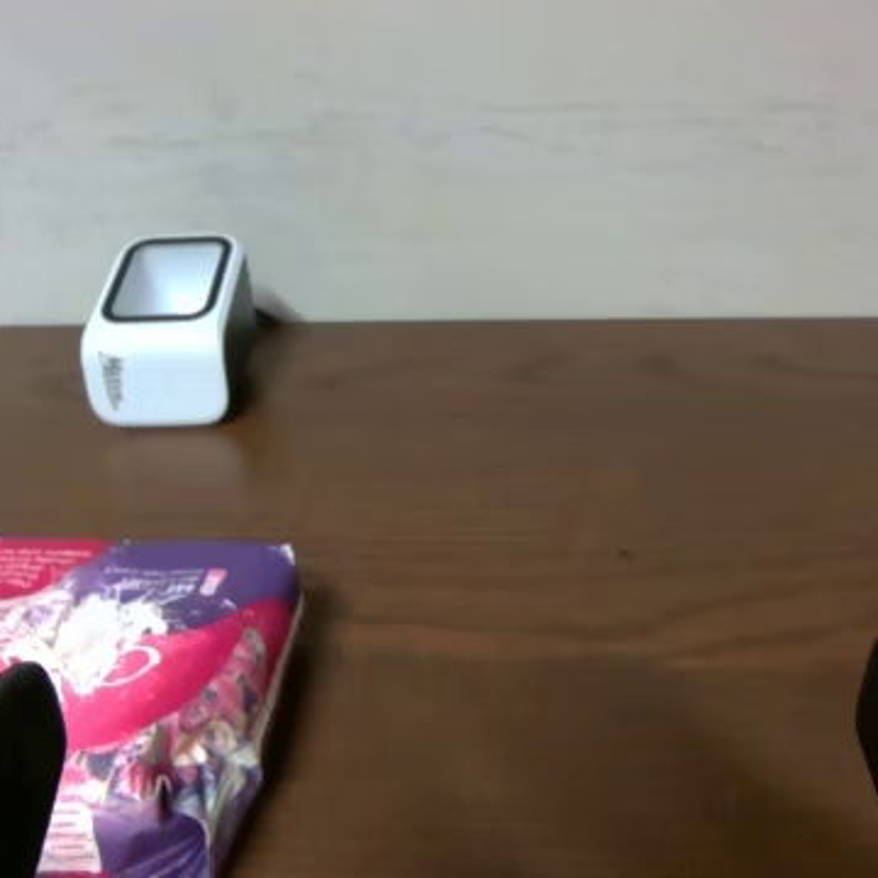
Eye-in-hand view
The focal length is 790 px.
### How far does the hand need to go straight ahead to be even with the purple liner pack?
I'd say 5.4in.

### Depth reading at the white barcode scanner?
Depth: 18.5in.

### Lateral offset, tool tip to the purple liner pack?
I'd say 3.7in left.

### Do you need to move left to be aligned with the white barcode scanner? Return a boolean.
True

